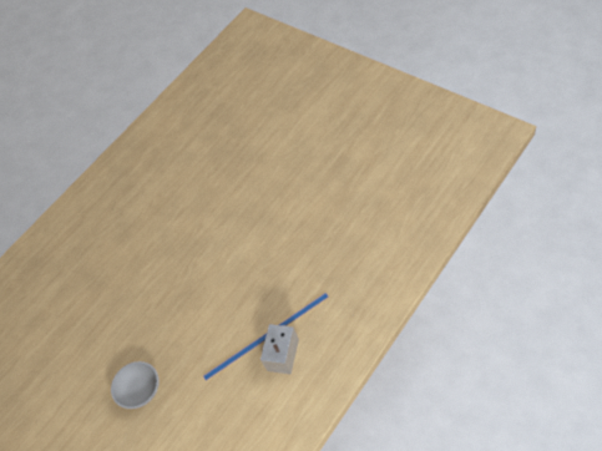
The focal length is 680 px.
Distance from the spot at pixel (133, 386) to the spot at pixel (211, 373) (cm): 13.2
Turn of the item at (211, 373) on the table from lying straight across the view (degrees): 33
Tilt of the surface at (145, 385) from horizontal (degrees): 2
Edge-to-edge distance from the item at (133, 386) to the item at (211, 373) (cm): 7.1
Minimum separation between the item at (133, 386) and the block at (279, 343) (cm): 17.6
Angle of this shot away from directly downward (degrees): 34
